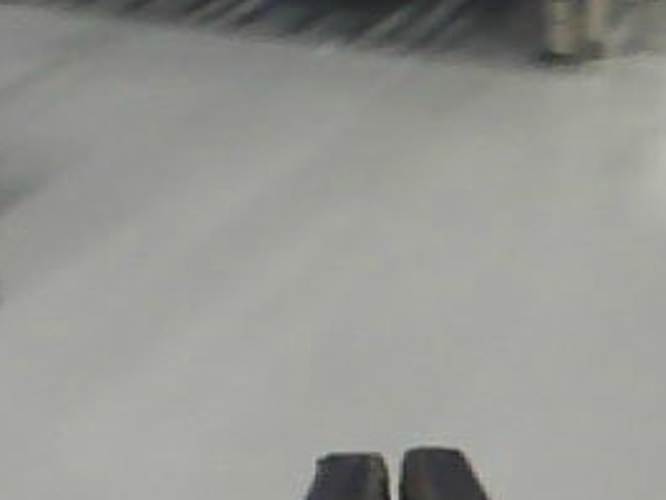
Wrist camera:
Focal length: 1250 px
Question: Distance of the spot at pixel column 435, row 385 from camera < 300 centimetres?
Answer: yep

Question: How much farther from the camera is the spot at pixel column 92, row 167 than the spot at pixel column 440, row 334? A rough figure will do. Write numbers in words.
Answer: sixty-two centimetres

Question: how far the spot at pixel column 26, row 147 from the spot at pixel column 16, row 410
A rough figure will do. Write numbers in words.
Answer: ninety-two centimetres

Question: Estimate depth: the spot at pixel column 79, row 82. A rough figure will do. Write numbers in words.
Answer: two hundred ninety-four centimetres

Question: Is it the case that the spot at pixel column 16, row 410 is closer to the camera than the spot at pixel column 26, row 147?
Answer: yep

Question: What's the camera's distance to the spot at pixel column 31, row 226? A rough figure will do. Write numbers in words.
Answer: two hundred thirty-seven centimetres

